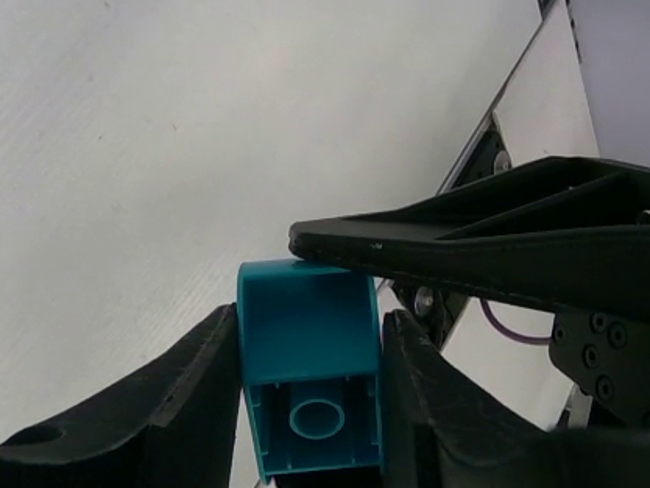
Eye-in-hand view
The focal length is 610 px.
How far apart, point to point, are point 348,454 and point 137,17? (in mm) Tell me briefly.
Roughly 246 mm in a straight line.
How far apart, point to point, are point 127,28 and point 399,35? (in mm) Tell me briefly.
Roughly 226 mm in a straight line.
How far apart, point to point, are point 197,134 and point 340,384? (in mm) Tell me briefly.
Roughly 229 mm in a straight line.
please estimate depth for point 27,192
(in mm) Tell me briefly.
I'd estimate 277 mm.
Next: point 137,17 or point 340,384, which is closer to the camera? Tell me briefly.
That would be point 340,384.
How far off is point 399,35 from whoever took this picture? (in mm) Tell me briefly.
It's about 458 mm away.
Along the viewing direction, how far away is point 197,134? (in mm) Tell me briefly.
Roughly 340 mm.
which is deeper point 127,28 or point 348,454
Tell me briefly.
I'd go with point 127,28.
